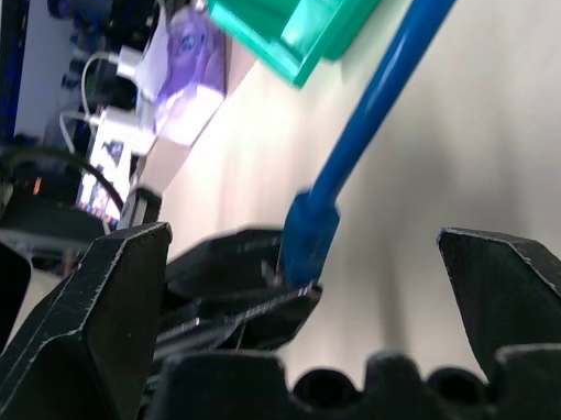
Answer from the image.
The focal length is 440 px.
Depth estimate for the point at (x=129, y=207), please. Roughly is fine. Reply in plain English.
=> It's 7 in away.
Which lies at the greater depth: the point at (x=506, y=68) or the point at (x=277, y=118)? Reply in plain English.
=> My answer is the point at (x=277, y=118).
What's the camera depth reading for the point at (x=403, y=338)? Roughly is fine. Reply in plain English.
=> Depth: 6 in.
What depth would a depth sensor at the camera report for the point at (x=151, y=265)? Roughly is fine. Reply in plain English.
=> Looks like 4 in.
